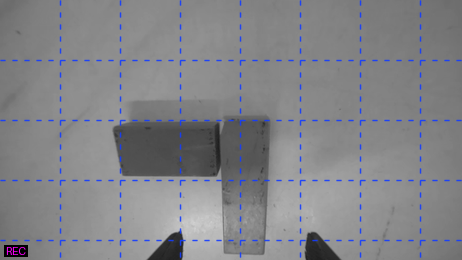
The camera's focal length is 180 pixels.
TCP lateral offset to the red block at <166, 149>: Left: 46 mm.
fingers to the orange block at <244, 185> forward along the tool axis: 20 mm.
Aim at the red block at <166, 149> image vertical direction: Up.
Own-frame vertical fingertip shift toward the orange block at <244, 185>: Up.
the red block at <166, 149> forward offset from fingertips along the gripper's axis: 27 mm.
